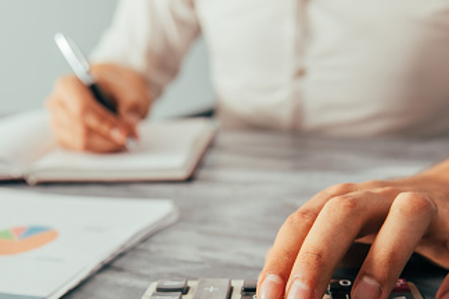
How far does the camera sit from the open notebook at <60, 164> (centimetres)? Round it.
71
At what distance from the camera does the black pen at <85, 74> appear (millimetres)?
795
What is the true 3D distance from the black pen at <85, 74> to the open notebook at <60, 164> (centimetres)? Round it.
12
